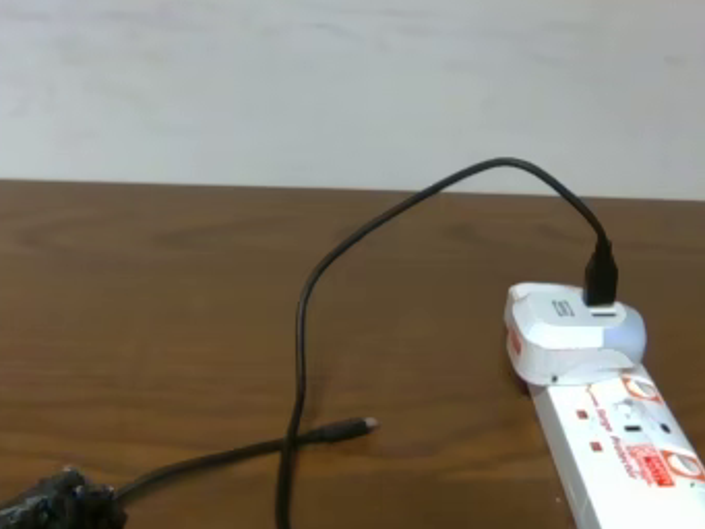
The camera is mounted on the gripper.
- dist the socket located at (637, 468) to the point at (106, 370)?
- 28.4 centimetres
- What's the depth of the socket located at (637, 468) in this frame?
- 27.5 centimetres
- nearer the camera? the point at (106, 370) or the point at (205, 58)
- the point at (106, 370)
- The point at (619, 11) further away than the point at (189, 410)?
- yes
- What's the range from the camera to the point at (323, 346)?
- 40.8 centimetres
